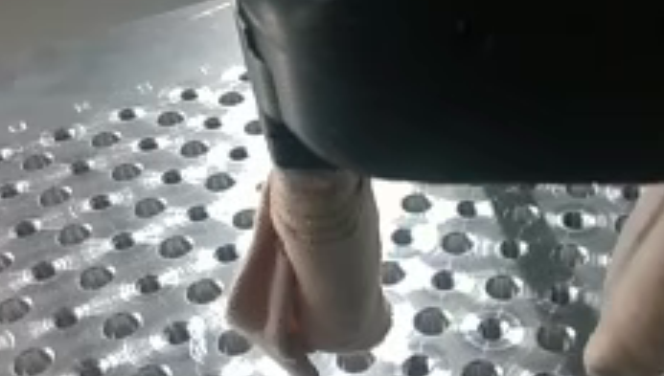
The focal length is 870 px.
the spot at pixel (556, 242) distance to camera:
21.4 centimetres
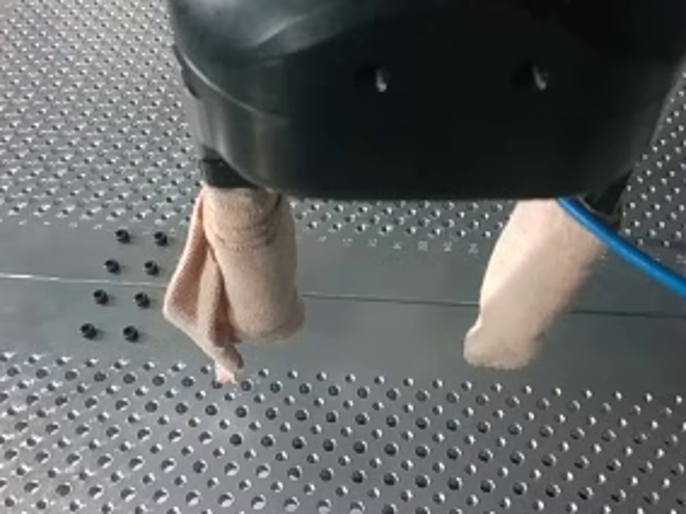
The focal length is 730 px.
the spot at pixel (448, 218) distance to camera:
59.6 centimetres
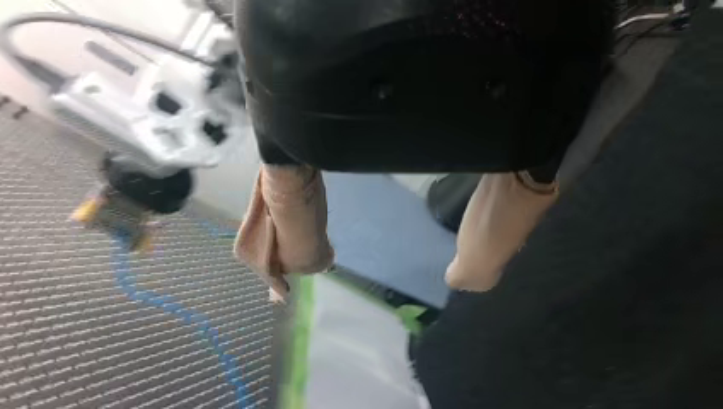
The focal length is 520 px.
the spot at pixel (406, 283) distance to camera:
116.9 centimetres
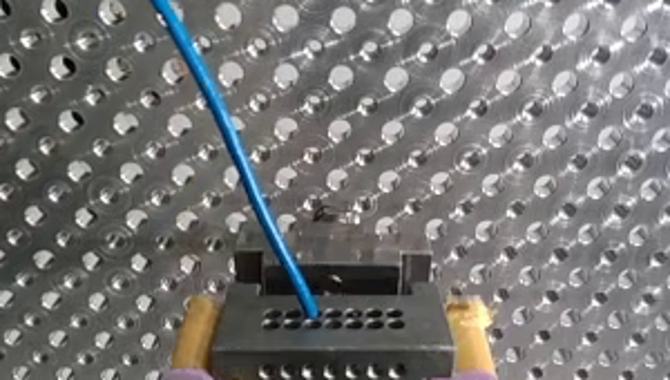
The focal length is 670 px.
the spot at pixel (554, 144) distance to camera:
25.6 centimetres
